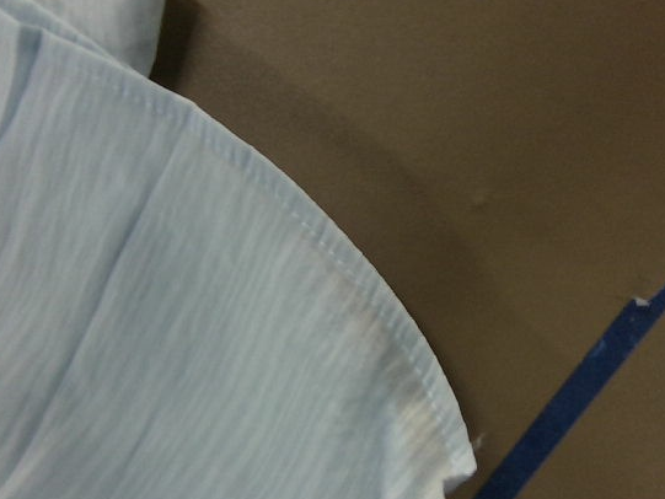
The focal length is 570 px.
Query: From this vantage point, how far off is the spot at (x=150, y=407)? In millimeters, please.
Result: approximately 184 mm
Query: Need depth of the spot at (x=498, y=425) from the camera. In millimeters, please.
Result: approximately 177 mm
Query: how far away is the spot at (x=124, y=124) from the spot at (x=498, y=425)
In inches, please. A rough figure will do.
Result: approximately 6 in
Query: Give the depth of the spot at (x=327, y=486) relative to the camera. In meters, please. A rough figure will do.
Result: approximately 0.17 m
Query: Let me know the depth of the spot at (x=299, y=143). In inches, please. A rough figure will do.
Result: approximately 7 in
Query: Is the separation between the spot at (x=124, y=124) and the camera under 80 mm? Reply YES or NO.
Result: NO
